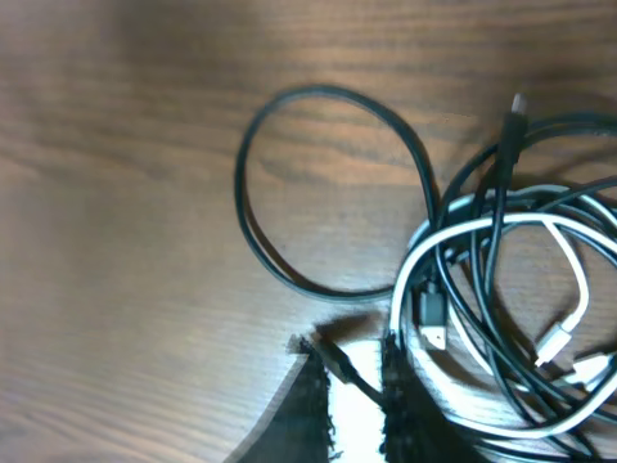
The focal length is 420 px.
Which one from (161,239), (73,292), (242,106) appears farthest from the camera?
(73,292)

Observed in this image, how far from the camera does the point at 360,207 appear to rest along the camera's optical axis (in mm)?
220

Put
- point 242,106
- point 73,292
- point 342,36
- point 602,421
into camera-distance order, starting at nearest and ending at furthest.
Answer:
point 602,421 < point 342,36 < point 242,106 < point 73,292

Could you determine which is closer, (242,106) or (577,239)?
(577,239)

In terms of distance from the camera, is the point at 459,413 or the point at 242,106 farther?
the point at 242,106

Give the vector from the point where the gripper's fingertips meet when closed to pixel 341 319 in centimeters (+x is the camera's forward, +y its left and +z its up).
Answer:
(13.2, -1.0, -1.3)

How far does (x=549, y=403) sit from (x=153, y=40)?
29.5 cm

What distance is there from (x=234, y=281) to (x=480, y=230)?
0.140 metres

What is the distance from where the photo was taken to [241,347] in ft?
0.817

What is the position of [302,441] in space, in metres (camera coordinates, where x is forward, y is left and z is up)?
(0.064, 0.001, -0.032)

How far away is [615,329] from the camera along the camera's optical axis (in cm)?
17.9

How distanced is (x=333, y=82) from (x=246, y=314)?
13.9 cm

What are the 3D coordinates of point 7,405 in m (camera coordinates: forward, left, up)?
(0.321, 0.218, -0.127)

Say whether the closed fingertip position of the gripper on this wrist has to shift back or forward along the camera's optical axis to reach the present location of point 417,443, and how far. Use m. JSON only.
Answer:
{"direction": "back", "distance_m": 0.035}

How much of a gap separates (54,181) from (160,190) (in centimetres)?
8.6

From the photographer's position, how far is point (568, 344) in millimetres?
186

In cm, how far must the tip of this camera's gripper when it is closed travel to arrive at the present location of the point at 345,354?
13.6

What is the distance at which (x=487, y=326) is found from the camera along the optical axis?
18.6 centimetres

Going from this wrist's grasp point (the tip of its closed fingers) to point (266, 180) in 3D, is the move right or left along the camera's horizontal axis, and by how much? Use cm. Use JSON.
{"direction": "left", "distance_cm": 3.1}

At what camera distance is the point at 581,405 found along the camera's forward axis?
175mm

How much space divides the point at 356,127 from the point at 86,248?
196 mm

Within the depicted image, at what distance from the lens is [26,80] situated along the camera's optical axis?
11.85 inches

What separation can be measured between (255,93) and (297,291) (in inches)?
4.50

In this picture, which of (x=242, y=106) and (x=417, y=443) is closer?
(x=417, y=443)

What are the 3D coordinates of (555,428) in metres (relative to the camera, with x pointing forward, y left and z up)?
(0.176, -0.110, -0.088)

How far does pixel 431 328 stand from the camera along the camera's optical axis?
199 mm

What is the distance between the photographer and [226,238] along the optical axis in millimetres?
249
